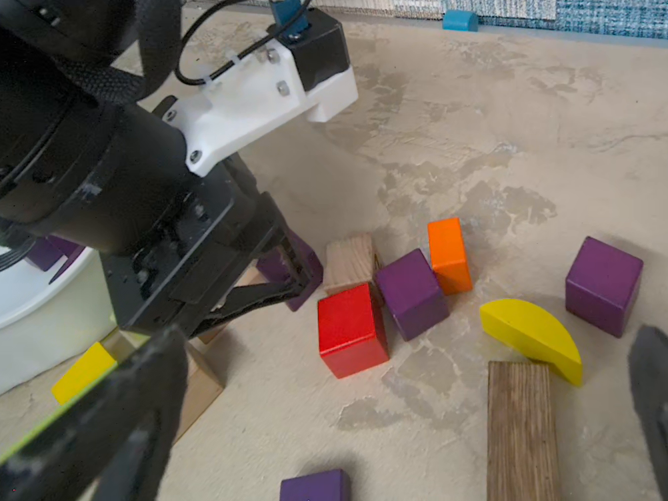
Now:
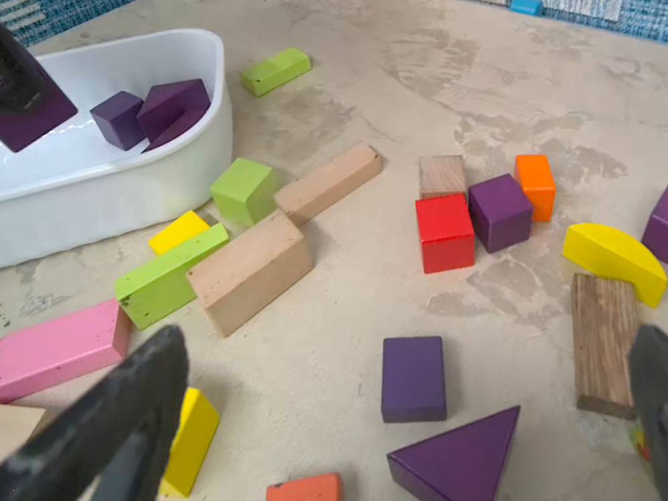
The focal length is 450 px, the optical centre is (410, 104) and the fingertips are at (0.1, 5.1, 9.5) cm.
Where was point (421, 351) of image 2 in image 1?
[319, 490]
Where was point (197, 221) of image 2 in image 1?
[102, 354]
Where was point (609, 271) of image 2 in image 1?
[525, 352]
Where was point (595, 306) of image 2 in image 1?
[507, 404]
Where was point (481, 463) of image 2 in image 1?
out of view
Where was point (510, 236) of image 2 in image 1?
[425, 321]
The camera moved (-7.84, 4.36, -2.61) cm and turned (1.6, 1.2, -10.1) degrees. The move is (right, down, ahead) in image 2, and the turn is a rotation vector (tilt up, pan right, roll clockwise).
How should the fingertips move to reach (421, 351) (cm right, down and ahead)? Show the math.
In image 1: (319, 490)
Lens distortion: small
Without the rotation = (319, 490) rotated by (-1.6, -1.2, 10.1) degrees = (237, 491)
Disparity in x = 237 - 421 = -184 px
Pixels from centre = 237 - 410 = -173 px
Depth = (focal length * move right - pixels from centre * move ahead) / disparity = (450 * (-7.84) - (-173) * (-2.61)) / (-184) = (-3528 - 451.53) / (-184) = -3979.53 / (-184) = 21.6 cm
Right of the camera ~ 0.5 cm
Down from the camera ~ 11.1 cm
Offset = (right, down, depth) - fingertips = (0.5, 11.1, 21.6) - (0.1, 5.1, 9.5) = (0.4, 6.0, 12.1) cm
Between the fingers? no
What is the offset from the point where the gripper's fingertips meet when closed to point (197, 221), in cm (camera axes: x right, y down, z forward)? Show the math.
In image 1: (102, 354)
Lens distortion: small
Without the rotation = (102, 354) rotated by (-1.6, -1.2, 10.1) degrees = (42, 314)
Disparity in x = 42 - 197 = -155 px
Pixels from centre = 42 - 410 = -368 px
Depth = (focal length * move right - pixels from centre * move ahead) / disparity = (450 * (-7.84) - (-368) * (-2.61)) / (-155) = (-3528 - 960.48) / (-155) = -4488.48 / (-155) = 29.0 cm
Right of the camera ~ -13.7 cm
Down from the camera ~ 7.0 cm
Offset = (right, down, depth) - fingertips = (-13.7, 7.0, 29.0) - (0.1, 5.1, 9.5) = (-13.8, 1.9, 19.5) cm
Between the fingers? no
